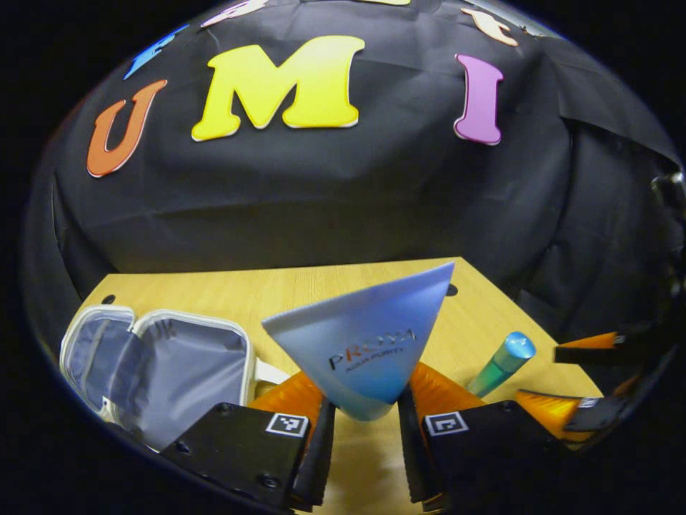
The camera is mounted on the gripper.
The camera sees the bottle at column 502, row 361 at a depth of 150 mm.
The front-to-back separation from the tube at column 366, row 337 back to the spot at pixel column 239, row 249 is 393 mm.
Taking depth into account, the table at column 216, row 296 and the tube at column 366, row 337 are 433 mm apart.
